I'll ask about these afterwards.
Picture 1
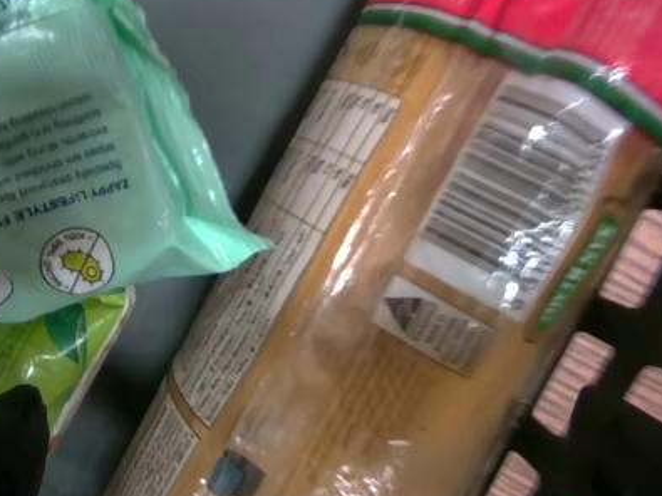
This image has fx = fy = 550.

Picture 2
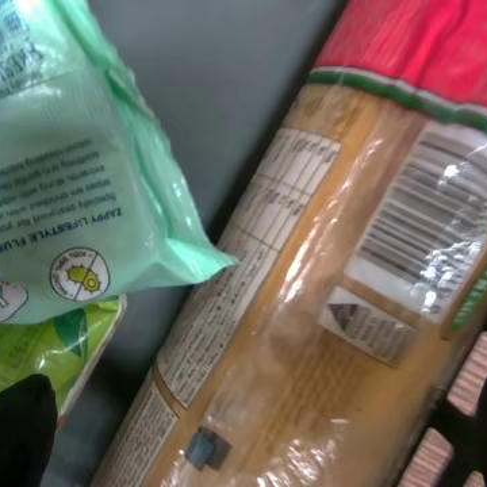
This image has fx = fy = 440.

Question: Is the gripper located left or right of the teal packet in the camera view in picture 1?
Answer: Right.

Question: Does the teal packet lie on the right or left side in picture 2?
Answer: Left.

